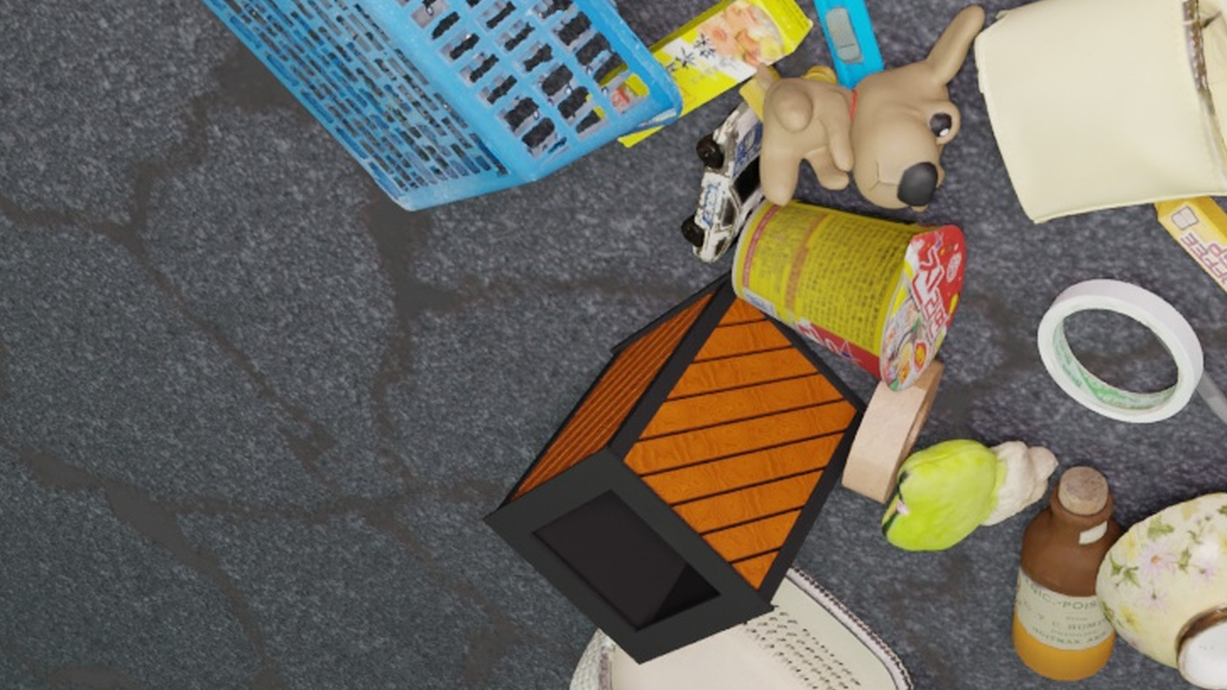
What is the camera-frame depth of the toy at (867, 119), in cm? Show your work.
Edge pixels: (757, 111), (960, 111)
True size parallel to the image plane ≈ 10.6 cm
Apparent size = 960 - 757 = 203 px
Focal length ≈ 1550 px
Distance = focal length × true size / apparent size = 1550 × 10.6 / 203 = 80.9 cm
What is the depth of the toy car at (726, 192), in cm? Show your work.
Edge pixels: (744, 102), (711, 262)
True size parallel to the image plane ≈ 9.6 cm
Apparent size = √((744 - 711)² + (262 - 102)²) = 163 px
Distance = focal length × true size / apparent size = 1550 × 9.6 / 163 = 91.3 cm
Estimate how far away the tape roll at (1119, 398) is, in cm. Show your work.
Edge pixels: (1038, 350), (1202, 350)
True size parallel to the image plane ≈ 9.4 cm
Apparent size = 1202 - 1038 = 164 px
Distance = focal length × true size / apparent size = 1550 × 9.4 / 164 = 88.8 cm
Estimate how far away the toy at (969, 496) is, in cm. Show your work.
Edge pixels: (882, 531), (1049, 450)
True size parallel to the image plane ≈ 11.6 cm
Apparent size = √((1049 - 882)² + (531 - 450)²) = 186 px
Distance = focal length × true size / apparent size = 1550 × 11.6 / 186 = 96.7 cm
